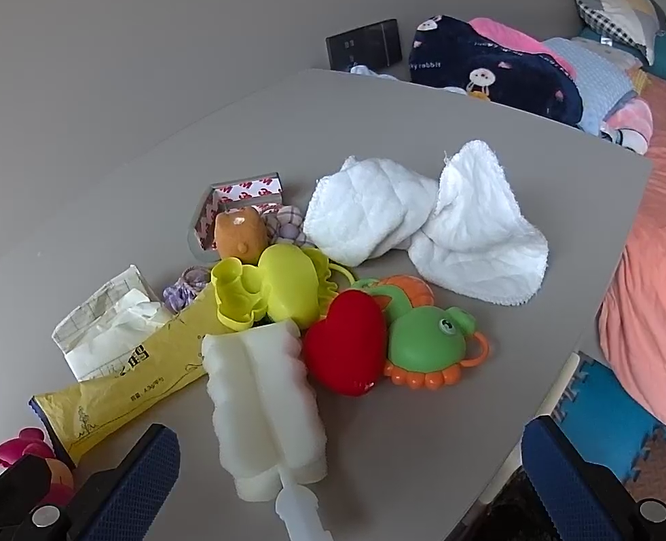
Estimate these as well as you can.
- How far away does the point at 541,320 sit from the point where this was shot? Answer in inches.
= 8.3
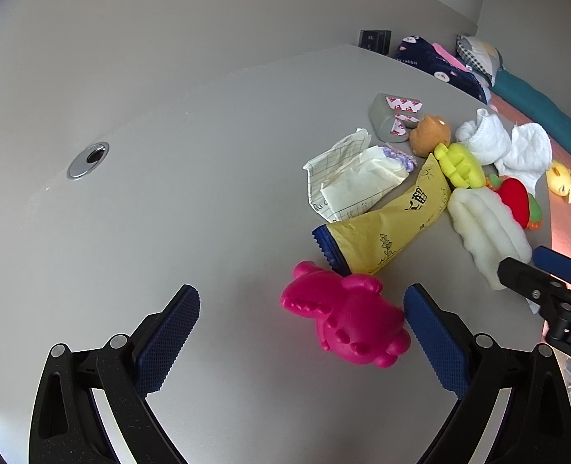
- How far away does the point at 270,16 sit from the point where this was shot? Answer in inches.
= 11.8
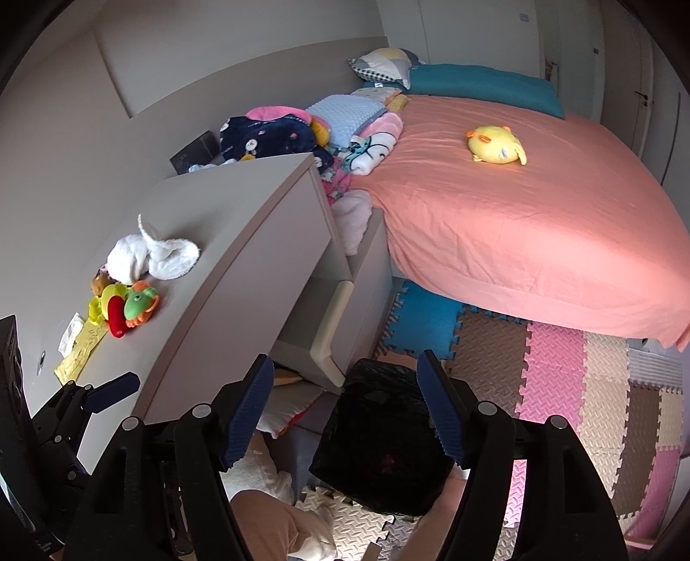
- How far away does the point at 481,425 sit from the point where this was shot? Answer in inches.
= 2.6
